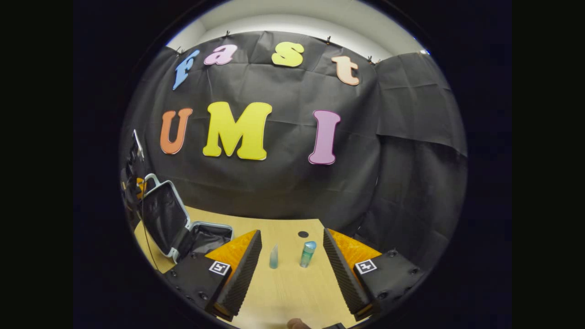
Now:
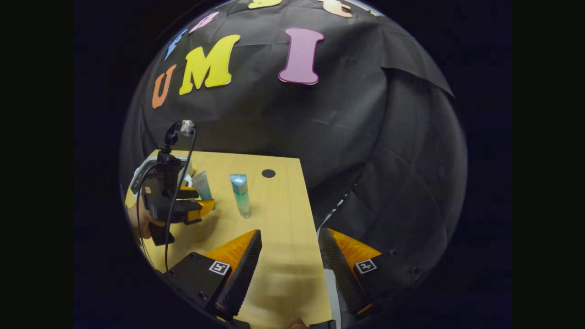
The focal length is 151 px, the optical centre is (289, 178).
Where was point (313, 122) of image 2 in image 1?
[329, 191]
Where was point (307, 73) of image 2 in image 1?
[328, 155]
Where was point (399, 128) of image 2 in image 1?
[391, 184]
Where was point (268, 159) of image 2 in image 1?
[295, 223]
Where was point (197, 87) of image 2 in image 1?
[228, 154]
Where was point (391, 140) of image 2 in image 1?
[386, 194]
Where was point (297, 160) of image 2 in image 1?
[317, 220]
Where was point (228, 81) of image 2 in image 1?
[263, 157]
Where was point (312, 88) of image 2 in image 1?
[330, 165]
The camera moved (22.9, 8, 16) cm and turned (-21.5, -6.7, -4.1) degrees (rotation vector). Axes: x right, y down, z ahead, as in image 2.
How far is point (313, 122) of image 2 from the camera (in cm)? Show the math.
Match in image 1: (329, 191)
Lens distortion: too large to triangulate
Estimated depth ≈ 64.6 cm
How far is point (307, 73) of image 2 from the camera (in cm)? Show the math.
Match in image 1: (328, 155)
Lens distortion: too large to triangulate
Estimated depth ≈ 47.7 cm
